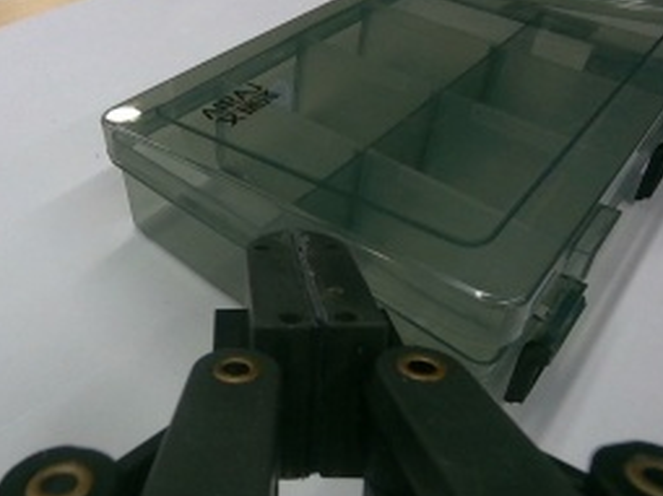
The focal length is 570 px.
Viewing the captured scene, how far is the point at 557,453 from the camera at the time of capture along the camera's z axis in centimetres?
16.0

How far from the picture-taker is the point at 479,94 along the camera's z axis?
245mm

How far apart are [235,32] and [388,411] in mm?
296

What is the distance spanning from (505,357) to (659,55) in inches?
6.05

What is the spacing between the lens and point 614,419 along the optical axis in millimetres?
170

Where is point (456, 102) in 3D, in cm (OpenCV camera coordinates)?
(4.2, -5.1, 20.4)

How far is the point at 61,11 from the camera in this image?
0.320m

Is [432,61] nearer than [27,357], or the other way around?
[27,357]

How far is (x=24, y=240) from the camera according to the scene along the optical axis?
188 millimetres

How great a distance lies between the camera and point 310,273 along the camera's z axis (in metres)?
0.094

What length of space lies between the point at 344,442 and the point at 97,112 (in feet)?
0.725

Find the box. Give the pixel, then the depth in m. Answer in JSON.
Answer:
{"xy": [425, 123], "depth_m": 0.208}

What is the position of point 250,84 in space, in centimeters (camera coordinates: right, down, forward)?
(-3.1, -6.3, 21.4)

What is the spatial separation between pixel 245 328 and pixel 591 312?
0.147 m

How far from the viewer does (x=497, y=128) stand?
0.659 feet

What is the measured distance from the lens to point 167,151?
159 millimetres

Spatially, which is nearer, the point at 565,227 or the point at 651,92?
the point at 565,227

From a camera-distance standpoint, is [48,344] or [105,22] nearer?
[48,344]
